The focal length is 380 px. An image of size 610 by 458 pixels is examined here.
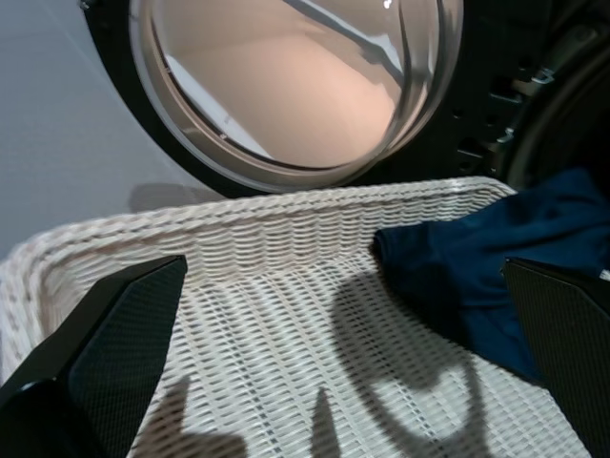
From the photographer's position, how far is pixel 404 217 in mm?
366

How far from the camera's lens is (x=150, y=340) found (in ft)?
0.283

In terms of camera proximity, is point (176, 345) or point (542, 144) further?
point (542, 144)

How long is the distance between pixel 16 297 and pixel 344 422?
0.665 feet

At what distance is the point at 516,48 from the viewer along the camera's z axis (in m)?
0.301

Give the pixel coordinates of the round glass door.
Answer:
(285, 86)

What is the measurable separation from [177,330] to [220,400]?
0.054 meters

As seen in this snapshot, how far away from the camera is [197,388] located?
0.230m

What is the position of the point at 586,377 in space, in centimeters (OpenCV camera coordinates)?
(6.0, 3.0, 7.8)

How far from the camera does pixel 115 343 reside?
0.238ft

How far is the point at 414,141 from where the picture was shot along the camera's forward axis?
381 millimetres

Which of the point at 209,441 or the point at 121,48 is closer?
the point at 209,441

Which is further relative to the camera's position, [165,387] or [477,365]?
[477,365]

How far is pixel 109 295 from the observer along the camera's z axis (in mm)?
77

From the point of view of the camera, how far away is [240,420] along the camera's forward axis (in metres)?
0.227

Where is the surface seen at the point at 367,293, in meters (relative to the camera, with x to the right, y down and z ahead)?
(0.056, 0.052, 0.325)

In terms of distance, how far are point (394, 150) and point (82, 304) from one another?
1.176 ft

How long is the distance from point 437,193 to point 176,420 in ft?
0.969
